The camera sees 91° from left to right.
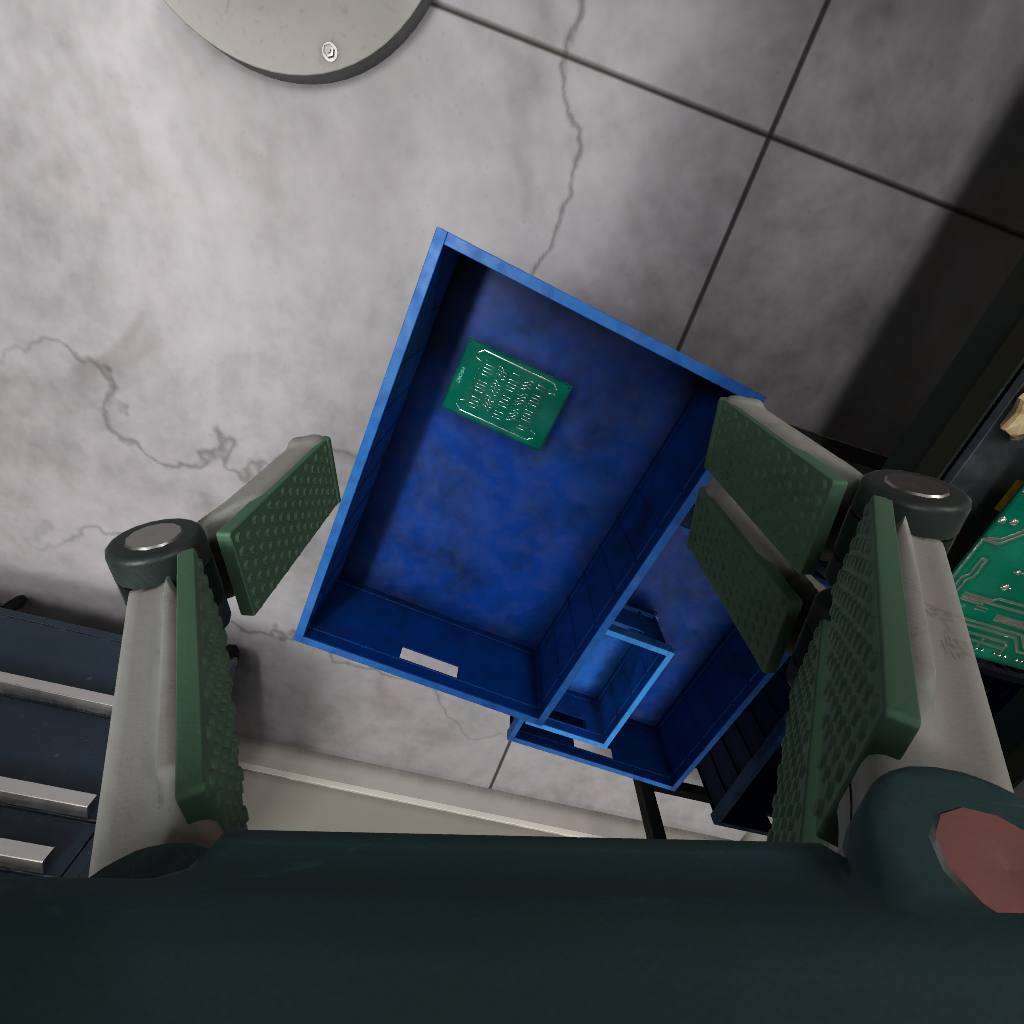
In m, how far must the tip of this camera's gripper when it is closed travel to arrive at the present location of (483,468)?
0.642

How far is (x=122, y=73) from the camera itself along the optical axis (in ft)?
2.917

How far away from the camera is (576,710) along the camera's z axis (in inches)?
46.19

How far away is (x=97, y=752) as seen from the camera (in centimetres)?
101.0

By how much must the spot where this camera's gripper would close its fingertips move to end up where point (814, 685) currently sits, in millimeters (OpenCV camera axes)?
(61, 46, -71)

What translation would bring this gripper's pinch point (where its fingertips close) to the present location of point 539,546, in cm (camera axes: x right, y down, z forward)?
(4.6, 7.0, 69.8)

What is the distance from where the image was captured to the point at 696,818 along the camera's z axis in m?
1.746

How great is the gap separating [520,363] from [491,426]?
10.3 centimetres

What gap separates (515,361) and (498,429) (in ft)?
0.340

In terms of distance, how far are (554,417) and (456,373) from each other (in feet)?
0.520

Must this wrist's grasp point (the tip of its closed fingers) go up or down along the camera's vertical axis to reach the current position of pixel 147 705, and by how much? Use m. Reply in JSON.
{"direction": "down", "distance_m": 0.042}

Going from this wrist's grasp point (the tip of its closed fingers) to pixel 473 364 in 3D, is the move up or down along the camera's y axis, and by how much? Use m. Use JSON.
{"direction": "up", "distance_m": 0.203}

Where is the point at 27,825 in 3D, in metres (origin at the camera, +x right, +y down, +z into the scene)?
(-0.849, 0.550, 0.873)

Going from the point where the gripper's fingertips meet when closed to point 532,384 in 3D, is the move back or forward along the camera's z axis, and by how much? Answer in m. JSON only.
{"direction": "forward", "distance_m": 0.554}

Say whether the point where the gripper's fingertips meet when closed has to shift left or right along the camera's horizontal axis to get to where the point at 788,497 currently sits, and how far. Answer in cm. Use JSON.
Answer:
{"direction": "right", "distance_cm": 6.9}

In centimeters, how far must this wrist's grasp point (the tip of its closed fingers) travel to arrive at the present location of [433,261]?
44.9

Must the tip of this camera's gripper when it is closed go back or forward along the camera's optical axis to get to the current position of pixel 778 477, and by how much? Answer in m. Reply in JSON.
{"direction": "back", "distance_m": 0.042}

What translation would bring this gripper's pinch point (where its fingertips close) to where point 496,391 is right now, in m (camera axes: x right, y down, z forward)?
(-0.025, -0.168, 0.559)

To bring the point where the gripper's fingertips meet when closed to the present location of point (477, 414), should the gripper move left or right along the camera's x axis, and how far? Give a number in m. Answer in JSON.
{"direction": "left", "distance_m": 0.054}

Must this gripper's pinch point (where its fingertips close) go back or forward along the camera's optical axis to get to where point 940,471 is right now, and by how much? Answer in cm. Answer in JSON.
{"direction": "forward", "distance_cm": 24.3}
